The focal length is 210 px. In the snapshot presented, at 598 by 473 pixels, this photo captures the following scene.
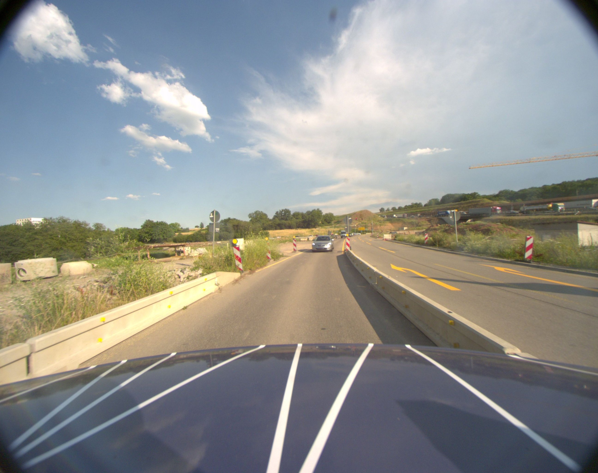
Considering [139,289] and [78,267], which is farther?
[78,267]

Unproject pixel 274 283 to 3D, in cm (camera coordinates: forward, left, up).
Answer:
(751, 92, -158)

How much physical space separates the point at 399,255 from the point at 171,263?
16.8 metres

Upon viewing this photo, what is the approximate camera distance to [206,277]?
6.91 metres

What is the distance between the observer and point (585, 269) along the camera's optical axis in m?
7.66

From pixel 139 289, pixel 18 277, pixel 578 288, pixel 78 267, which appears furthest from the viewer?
pixel 78 267

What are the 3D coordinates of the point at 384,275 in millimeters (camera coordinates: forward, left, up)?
(8352, -3362, -1442)

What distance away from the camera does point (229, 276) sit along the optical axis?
7.97 metres

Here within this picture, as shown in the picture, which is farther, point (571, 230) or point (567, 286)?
point (571, 230)

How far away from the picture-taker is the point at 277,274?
899 centimetres

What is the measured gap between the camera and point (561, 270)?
8098mm

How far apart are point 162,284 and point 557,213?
113369mm

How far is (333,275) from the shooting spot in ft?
28.4

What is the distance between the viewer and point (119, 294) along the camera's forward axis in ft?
13.2

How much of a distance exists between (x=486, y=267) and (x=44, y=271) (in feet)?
69.4

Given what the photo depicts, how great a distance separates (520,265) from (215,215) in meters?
14.1

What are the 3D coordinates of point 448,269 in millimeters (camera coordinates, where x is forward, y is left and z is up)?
(9232, -6514, -1347)

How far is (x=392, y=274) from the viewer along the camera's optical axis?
8517 mm

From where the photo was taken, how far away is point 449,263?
10.8 metres

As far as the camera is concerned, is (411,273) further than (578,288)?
Yes

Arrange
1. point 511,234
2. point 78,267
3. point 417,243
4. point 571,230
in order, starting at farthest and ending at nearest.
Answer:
point 511,234, point 571,230, point 417,243, point 78,267

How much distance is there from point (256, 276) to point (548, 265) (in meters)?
12.7

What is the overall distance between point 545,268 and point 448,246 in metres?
9.64
